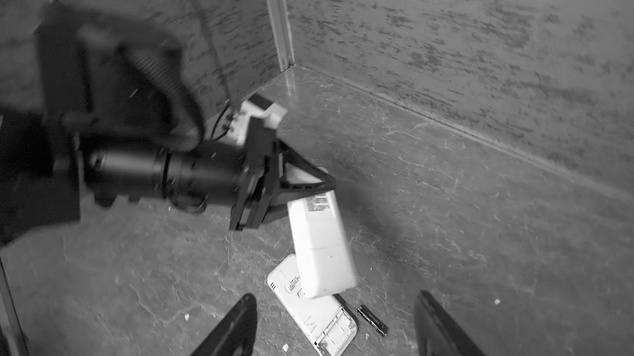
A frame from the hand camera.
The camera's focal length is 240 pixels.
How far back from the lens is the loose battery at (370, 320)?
The loose battery at (370, 320) sits 30.2 centimeters from the camera.
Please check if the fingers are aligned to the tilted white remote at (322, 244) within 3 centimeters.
no
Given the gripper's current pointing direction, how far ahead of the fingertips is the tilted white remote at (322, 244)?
Only counting the approach direction, the tilted white remote at (322, 244) is forward of the fingertip plane by 10.5 centimeters.
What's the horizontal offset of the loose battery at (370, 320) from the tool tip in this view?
The lateral offset of the loose battery at (370, 320) from the gripper fingertips is 5.2 centimeters to the right.
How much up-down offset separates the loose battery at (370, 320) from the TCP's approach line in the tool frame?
To line the gripper up with the loose battery at (370, 320) in its own frame, it must move 20.7 centimeters down.
